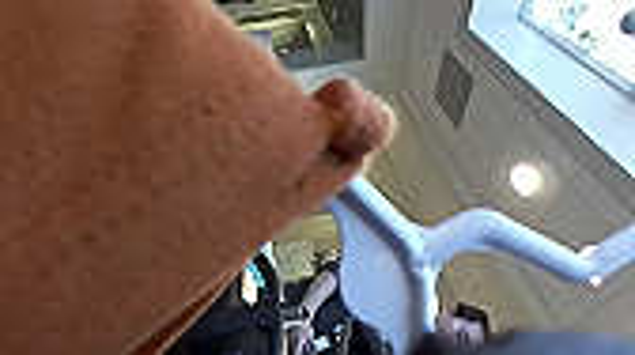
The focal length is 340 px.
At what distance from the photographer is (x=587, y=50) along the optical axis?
2120 mm

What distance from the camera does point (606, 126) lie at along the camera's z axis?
5.798 feet

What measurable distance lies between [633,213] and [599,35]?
45.71 inches

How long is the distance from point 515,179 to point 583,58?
33.12 inches

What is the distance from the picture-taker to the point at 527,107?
6.879 feet

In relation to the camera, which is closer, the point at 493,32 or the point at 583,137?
the point at 583,137

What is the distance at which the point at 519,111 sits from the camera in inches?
84.71

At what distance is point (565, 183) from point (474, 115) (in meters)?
0.862

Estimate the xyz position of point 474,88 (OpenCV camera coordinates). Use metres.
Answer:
(1.207, -0.736, 2.526)

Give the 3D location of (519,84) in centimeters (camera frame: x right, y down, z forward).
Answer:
(130.2, -64.4, 212.4)

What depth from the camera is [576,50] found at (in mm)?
2164

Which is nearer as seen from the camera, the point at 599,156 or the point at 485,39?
the point at 599,156

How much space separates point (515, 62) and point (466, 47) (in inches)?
18.00

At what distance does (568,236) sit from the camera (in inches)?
76.21

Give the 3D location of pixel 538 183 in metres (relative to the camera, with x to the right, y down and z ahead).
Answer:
(1.398, -0.023, 2.089)

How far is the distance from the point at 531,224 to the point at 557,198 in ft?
0.918

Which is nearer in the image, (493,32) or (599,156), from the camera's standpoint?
(599,156)

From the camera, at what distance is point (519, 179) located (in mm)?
2223

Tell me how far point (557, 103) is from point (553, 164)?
34.5 cm

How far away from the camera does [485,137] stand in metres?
2.478

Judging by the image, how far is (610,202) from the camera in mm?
1686
